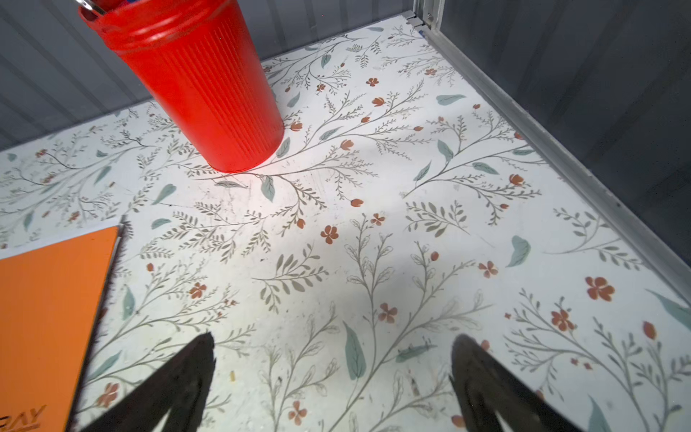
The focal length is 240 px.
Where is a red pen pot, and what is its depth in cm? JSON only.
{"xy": [183, 42], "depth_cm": 17.3}
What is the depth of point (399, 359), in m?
0.168
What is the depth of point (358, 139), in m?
0.276
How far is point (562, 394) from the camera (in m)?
0.145
